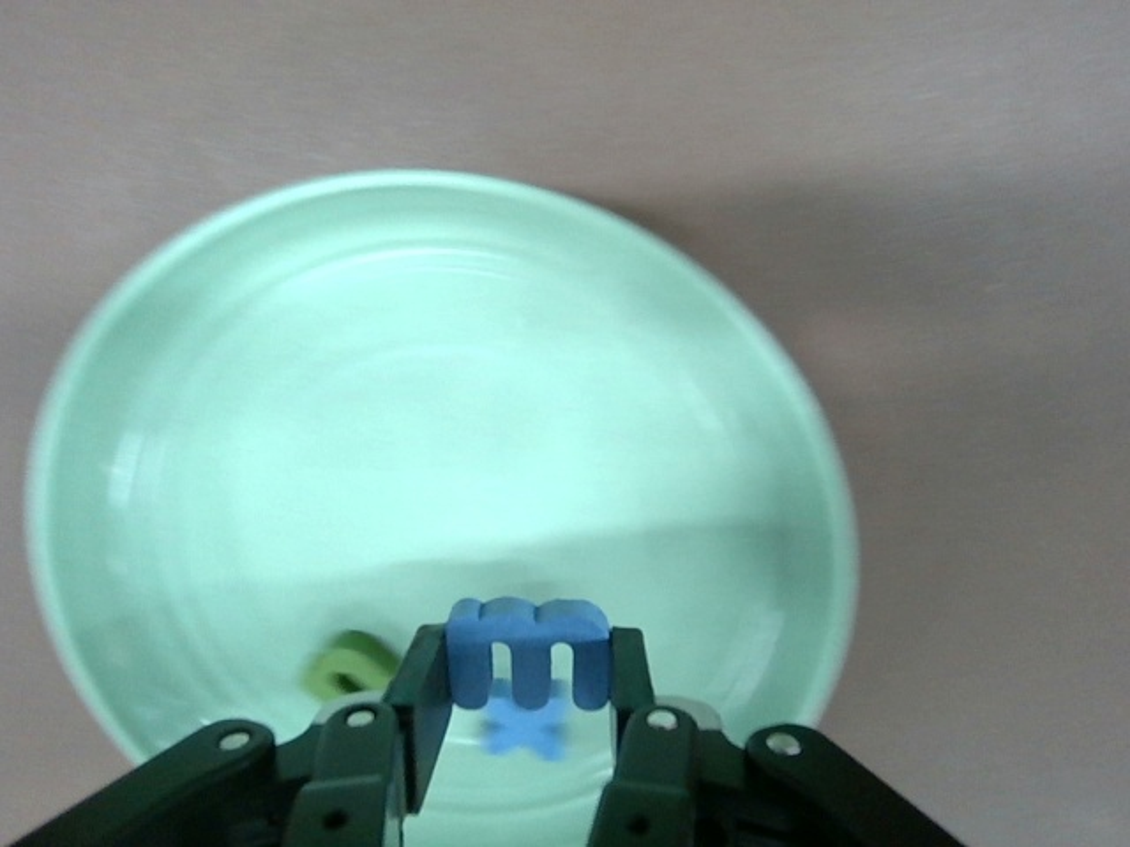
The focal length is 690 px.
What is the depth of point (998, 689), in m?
0.20
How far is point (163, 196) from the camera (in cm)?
16.8
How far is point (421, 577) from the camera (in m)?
0.19
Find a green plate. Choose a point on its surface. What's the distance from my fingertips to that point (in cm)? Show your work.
Where the fingertips would meet: at (527, 689), depth ≈ 16.4 cm
Green plate: at (382, 397), depth ≈ 17.6 cm
Forward = object depth − fingertip depth = 17.6 − 16.4 = 1.2 cm
Right of the fingertips ≈ -3.8 cm
Down from the fingertips ≈ -7.1 cm
Distance = √(forward² + right² + down²) = √(1.2² + (-3.8)² + (-7.1)²) = 8.1 cm
